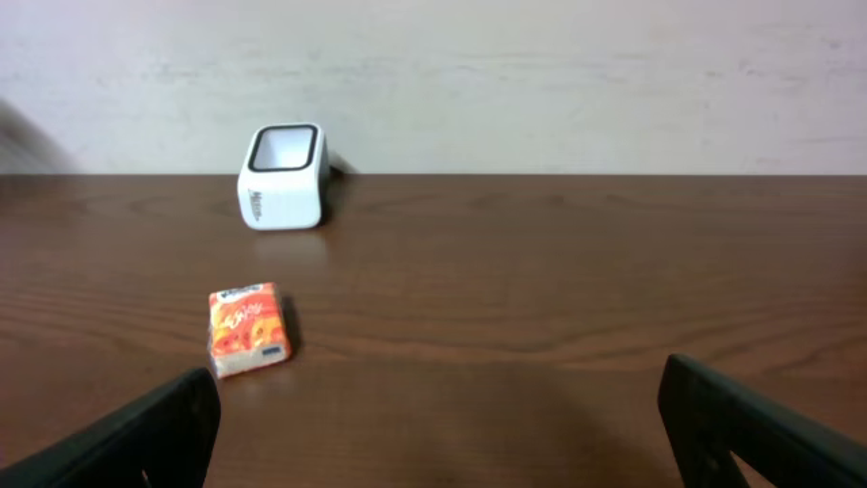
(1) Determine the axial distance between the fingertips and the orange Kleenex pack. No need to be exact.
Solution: 18 cm.
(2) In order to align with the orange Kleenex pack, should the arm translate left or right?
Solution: Left.
